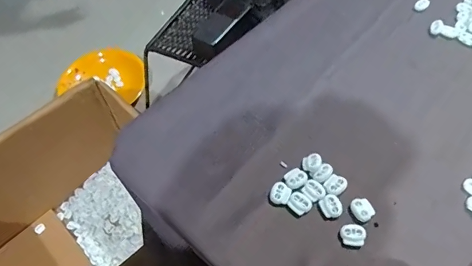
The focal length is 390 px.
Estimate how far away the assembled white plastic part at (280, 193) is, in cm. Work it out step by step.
Edges: (284, 183), (274, 204)
Real span ≈ 2.3 cm
Apparent span = √((284 − 274)² + (204 − 183)²) = 23 px
Depth = focal length × real span ÷ apparent span = 390 × 2.3 ÷ 23 = 39.0 cm
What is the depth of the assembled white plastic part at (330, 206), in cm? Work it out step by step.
Edges: (324, 196), (337, 217)
Real span ≈ 2.4 cm
Apparent span = √((337 − 324)² + (217 − 196)²) = 25 px
Depth = focal length × real span ÷ apparent span = 390 × 2.4 ÷ 25 = 37.4 cm
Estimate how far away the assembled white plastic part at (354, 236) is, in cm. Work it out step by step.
Edges: (339, 234), (366, 234)
Real span ≈ 2.4 cm
Apparent span = 366 − 339 = 27 px
Depth = focal length × real span ÷ apparent span = 390 × 2.4 ÷ 27 = 34.7 cm
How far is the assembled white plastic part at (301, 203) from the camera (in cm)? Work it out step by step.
Edges: (290, 195), (308, 212)
Real span ≈ 2.3 cm
Apparent span = √((308 − 290)² + (212 − 195)²) = 25 px
Depth = focal length × real span ÷ apparent span = 390 × 2.3 ÷ 25 = 35.9 cm
